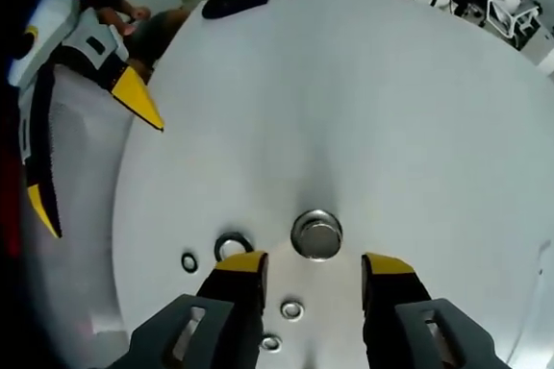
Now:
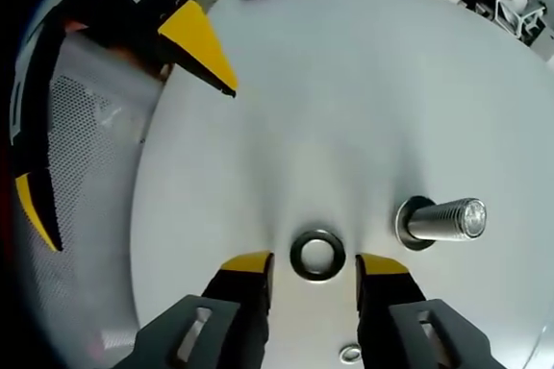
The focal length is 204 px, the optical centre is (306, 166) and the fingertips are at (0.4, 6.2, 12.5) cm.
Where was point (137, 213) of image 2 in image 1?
[120, 213]
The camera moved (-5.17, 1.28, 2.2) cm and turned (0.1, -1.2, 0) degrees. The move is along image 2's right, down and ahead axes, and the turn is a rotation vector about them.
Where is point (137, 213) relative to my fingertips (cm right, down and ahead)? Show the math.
In image 1: (120, 213)
Lens distortion: too large to triangulate
Depth ~ 13.5 cm
Right of the camera ~ -15.5 cm
Down from the camera ~ 4.3 cm
From the fingertips = (right, down, depth) - fingertips = (-15.5, 4.3, 13.5) - (0.4, 6.2, 12.5) = (-15.9, -1.9, 1.0) cm
Between the fingers? no
